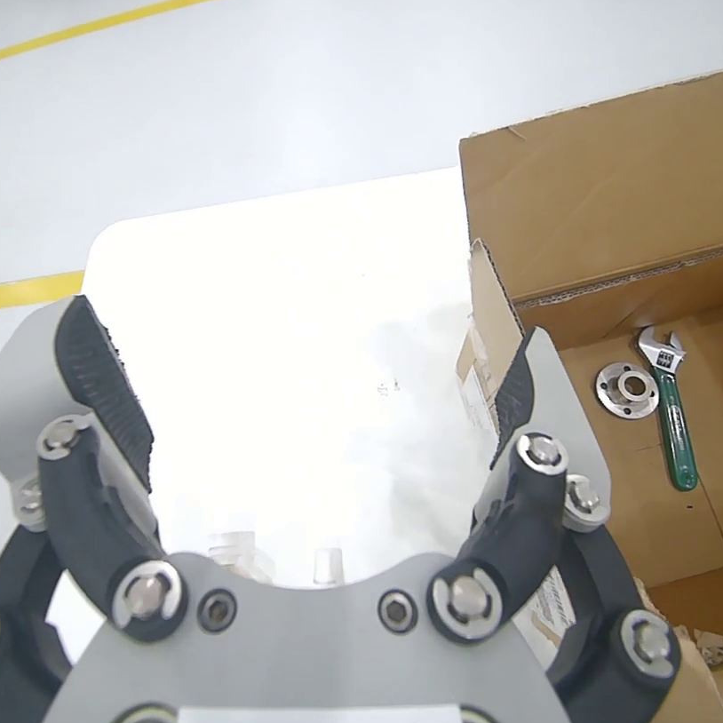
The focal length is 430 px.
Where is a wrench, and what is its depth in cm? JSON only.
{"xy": [672, 425], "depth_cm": 38.3}
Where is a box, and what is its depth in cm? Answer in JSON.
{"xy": [665, 196], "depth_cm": 27.2}
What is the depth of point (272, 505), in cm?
43.2
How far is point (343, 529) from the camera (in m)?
0.41
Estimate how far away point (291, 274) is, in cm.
53.1
